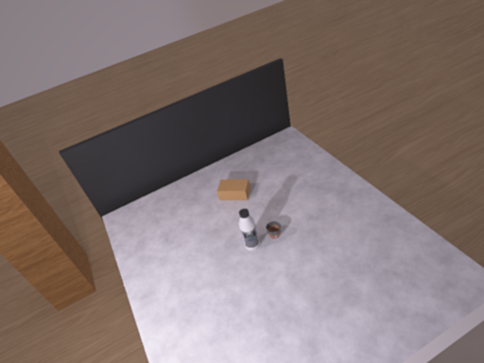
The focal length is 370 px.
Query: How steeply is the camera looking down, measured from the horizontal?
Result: 41°
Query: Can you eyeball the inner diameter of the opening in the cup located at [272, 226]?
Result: 45 millimeters
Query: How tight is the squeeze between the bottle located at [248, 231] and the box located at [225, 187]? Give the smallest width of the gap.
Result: 182 millimeters
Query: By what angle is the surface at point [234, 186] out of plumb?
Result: 89°
